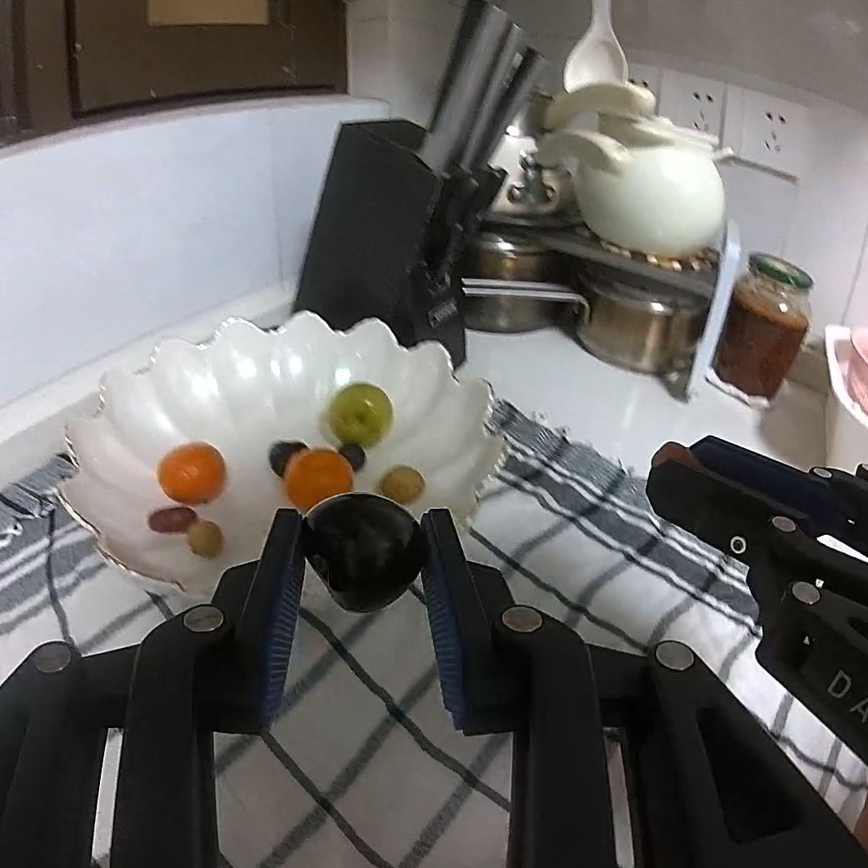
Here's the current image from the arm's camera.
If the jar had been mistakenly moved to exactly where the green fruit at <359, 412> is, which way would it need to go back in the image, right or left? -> Right
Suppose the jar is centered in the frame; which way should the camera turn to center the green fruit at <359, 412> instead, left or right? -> Left
